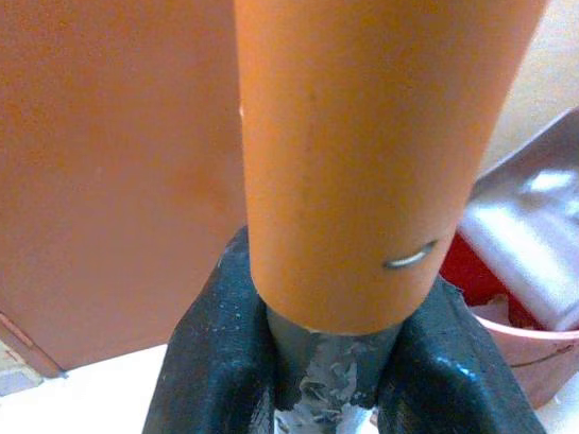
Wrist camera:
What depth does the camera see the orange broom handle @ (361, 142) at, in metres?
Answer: Approx. 0.051 m
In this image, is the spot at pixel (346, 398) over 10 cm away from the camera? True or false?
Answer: False
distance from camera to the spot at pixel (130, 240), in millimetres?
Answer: Approx. 722 mm
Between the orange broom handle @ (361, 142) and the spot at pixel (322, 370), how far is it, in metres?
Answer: Approx. 0.035 m
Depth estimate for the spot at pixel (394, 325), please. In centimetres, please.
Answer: Approx. 6.3 cm
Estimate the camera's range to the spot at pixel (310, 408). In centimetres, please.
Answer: Approx. 7.3 cm
